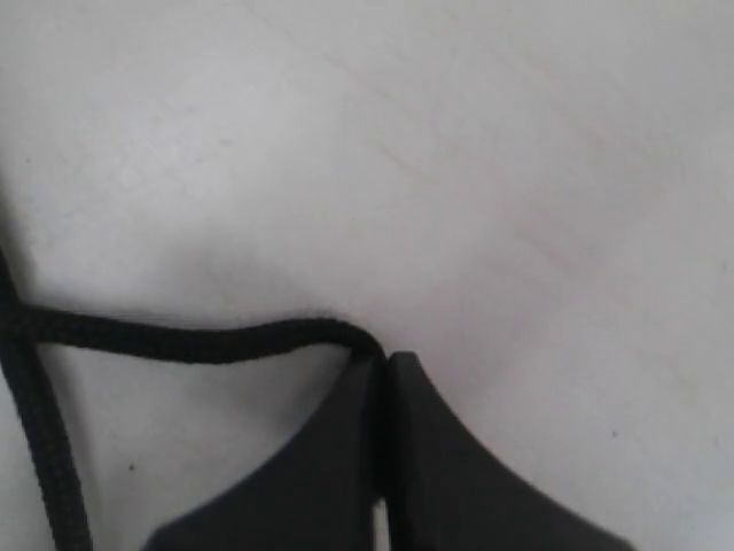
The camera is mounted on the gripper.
[request] Identify the one closer to the camera: point <524, 497> or point <21, 212>.
[reply] It looks like point <524, 497> is nearer.
[request] What's the z-distance of point <458, 486> from the camera?
[reply] It's 69 mm away.
[request] is point <393, 433> more distant from the lens than point <251, 234>
(Y/N)
[reply] N
[request] Which lies at a shorter distance from the camera: point <548, 250> or point <305, 439>?
[reply] It looks like point <305, 439> is nearer.
[request] Please compute the straight-line distance between point <305, 439> and point <21, 212>.
[reply] Estimated: 72 mm.
